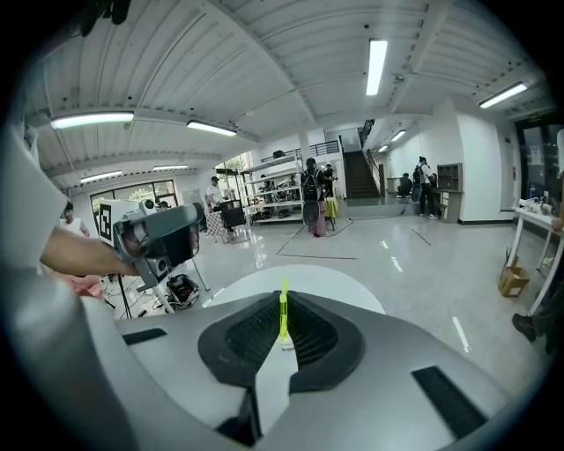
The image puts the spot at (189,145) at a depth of 3.12 metres.
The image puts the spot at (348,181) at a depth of 5.94 metres.
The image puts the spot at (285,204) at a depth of 4.23 metres.
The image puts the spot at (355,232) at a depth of 2.60 metres.
